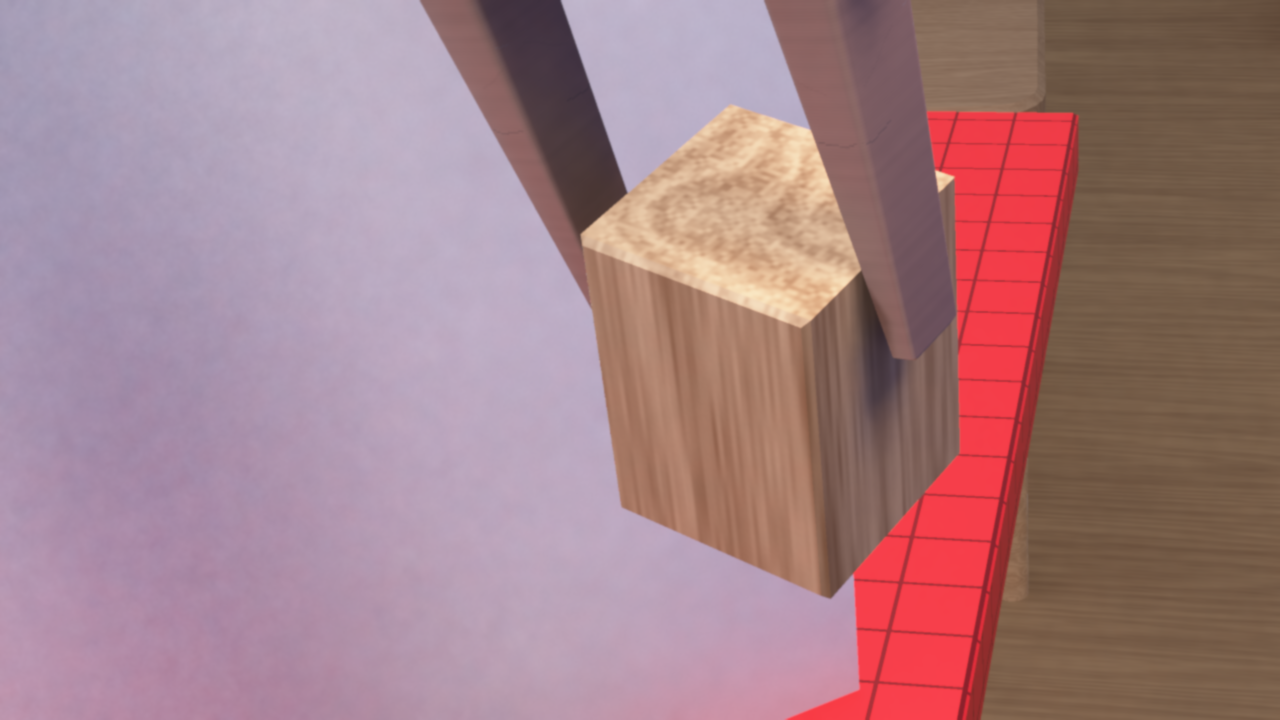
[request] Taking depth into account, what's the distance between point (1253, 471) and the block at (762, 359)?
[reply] approximately 187.6 cm
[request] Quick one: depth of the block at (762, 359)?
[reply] approximately 36.2 cm
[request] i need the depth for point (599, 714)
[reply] approximately 61.3 cm
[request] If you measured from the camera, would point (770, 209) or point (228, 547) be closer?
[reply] point (770, 209)
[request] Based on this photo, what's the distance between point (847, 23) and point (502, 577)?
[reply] approximately 27.7 cm
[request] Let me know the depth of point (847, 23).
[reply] approximately 33.0 cm
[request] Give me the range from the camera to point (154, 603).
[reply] approximately 53.7 cm
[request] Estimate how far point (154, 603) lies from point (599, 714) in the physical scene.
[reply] approximately 13.2 cm
